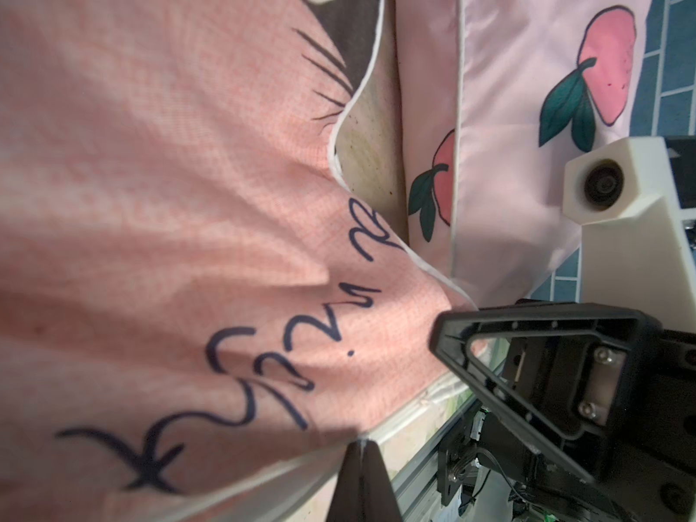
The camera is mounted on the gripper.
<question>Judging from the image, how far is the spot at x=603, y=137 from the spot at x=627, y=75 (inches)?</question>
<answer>1.5</answer>
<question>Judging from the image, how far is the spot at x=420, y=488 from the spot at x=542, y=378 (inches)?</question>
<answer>8.4</answer>
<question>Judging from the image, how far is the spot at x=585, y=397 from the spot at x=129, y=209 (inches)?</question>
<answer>6.6</answer>
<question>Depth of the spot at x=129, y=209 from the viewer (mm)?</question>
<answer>73</answer>
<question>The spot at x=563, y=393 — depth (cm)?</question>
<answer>11.8</answer>
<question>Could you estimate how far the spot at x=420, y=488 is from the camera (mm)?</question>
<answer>271</answer>
